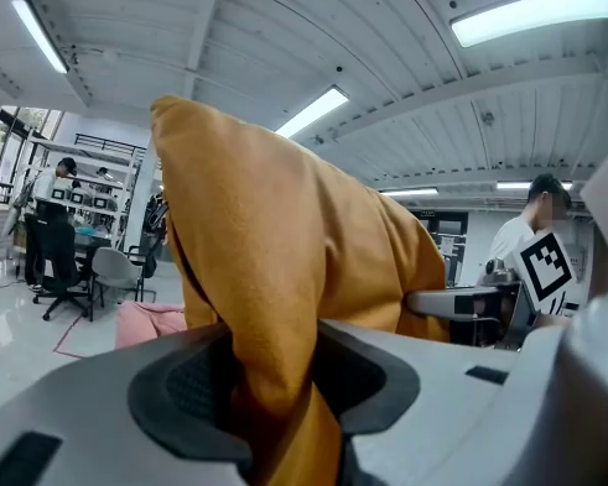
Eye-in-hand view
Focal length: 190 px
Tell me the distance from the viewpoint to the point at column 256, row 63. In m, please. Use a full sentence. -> The point at column 256, row 63 lies at roughly 1.409 m from the camera.
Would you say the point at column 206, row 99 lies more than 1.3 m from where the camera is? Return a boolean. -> True
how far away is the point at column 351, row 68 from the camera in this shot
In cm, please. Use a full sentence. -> The point at column 351, row 68 lies at roughly 139.7 cm from the camera.
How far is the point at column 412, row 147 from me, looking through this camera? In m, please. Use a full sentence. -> The z-distance from the camera to the point at column 412, row 147 is 2.590 m.
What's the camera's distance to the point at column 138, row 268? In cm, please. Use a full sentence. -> The point at column 138, row 268 is at a depth of 128.1 cm.
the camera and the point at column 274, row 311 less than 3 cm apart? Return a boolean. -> False
